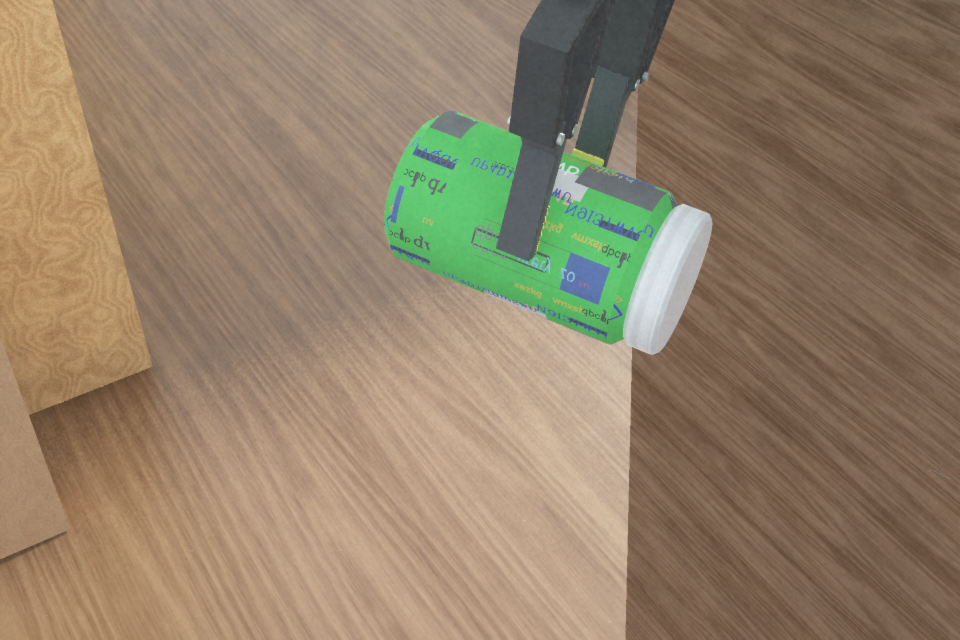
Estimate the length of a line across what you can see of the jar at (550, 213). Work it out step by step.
Physical size ≈ 6.7 cm
Endpoints: (513, 305), (573, 156)
Size in the image = √((573 - 513)² + (305 - 156)²) = 161 px
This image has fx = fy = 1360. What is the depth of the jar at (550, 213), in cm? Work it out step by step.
Distance from the camera = focal length · physical size / size in the image = 1360 · 6.7 / 161 = 56.6 cm
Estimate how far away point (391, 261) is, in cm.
209.7
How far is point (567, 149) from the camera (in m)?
2.315
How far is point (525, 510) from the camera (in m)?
1.686
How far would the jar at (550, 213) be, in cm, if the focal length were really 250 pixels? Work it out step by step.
Distance from the camera = focal length · physical size / size in the image = 250 · 6.7 / 161 = 10.4 cm
